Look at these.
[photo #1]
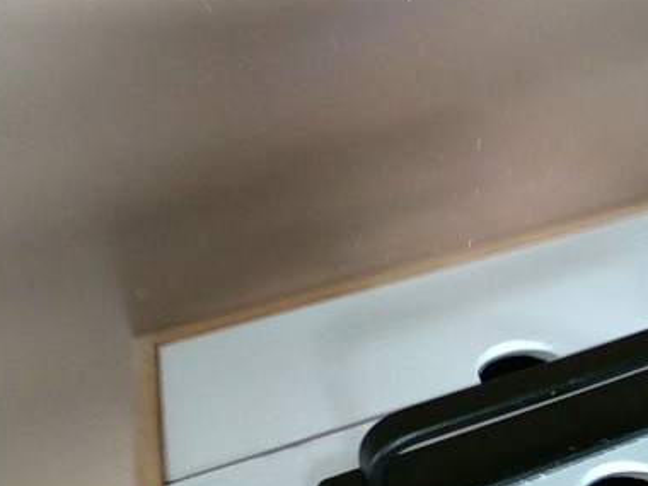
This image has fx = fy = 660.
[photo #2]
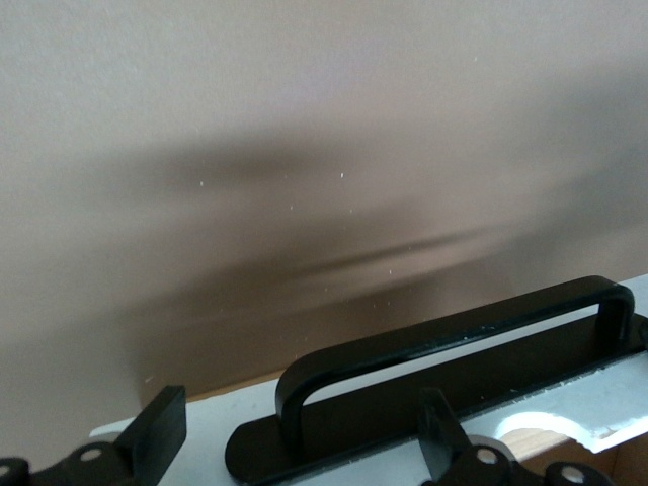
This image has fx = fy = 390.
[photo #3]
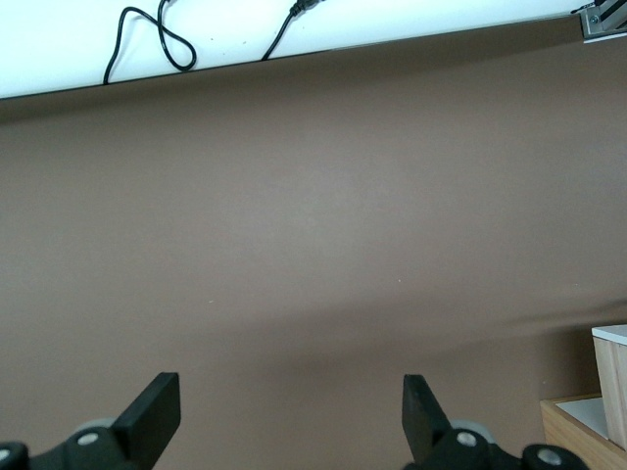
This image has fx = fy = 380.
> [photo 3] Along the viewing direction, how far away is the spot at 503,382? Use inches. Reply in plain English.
Roughly 21.5in from the viewpoint.
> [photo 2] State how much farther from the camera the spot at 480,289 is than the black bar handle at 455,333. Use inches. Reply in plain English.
Estimated 7.5in.
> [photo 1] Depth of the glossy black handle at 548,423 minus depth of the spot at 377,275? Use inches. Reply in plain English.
Approximately -5.6in.
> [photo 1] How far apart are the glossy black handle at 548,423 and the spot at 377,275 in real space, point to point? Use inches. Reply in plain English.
Best guess: 6.3in.
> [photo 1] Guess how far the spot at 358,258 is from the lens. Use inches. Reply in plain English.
The depth is 14.9in.
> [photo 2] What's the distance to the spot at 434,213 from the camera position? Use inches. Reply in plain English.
The camera is 12.4in from the spot at 434,213.
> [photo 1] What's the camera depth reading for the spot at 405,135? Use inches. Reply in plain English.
Looks like 13.8in.
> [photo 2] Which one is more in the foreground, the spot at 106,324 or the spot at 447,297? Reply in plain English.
Looks like the spot at 106,324.
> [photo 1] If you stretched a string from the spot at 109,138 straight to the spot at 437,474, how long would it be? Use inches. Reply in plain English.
Roughly 8.1in.
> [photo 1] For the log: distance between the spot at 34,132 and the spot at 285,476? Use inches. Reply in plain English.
About 7.3in, straight-line.
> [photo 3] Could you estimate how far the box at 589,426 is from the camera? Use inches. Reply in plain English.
Looks like 18.3in.
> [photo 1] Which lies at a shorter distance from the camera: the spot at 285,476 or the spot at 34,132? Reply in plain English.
Going with the spot at 285,476.
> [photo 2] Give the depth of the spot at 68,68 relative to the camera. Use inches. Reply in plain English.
About 8.0in from the camera.
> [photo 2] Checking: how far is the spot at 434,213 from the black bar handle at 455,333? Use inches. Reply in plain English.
I get 6.3in.
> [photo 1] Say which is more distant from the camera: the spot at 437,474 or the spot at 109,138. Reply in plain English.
The spot at 109,138 lies farther out.
